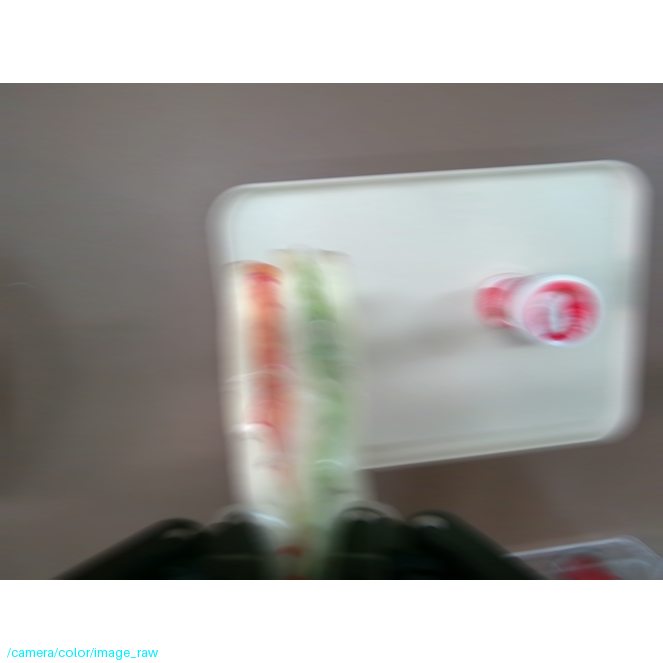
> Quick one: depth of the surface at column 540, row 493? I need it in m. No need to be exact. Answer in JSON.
{"answer_m": 0.41}
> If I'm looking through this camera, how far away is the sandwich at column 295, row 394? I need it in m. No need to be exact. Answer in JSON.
{"answer_m": 0.13}
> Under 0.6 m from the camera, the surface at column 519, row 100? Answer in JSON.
{"answer": true}
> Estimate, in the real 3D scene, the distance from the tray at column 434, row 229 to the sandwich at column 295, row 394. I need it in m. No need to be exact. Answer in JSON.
{"answer_m": 0.27}
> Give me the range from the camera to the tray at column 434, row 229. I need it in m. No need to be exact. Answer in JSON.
{"answer_m": 0.35}
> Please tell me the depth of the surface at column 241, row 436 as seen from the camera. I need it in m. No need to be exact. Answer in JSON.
{"answer_m": 0.13}
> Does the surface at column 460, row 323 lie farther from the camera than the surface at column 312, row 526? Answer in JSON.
{"answer": true}
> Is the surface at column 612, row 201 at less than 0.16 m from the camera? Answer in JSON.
{"answer": false}
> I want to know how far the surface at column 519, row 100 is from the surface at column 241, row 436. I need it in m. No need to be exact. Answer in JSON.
{"answer_m": 0.37}
